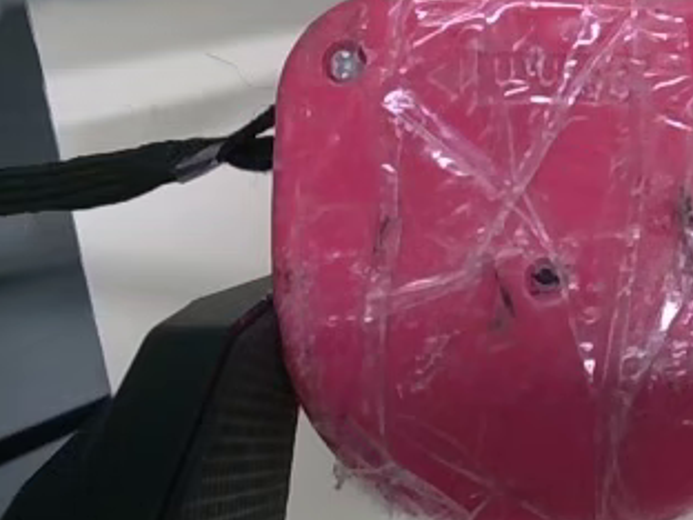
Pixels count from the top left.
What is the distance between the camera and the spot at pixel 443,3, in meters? About 0.086 meters from the camera.
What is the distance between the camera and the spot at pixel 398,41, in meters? About 0.087 meters from the camera.
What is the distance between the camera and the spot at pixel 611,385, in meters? About 0.083 meters from the camera.
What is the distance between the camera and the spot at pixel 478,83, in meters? About 0.085 meters from the camera.
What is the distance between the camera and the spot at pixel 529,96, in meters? About 0.084 meters from the camera.
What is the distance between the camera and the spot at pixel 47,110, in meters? About 0.171 meters from the camera.
